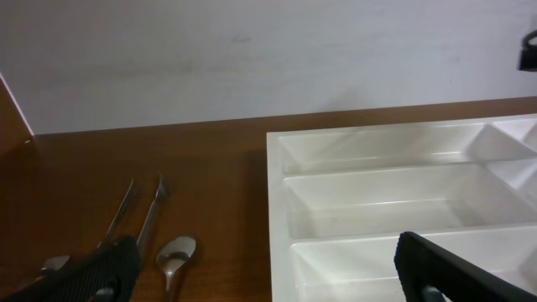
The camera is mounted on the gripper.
| fingertip distance (the spoon at pixel x=176, y=252) | 24.7 cm |
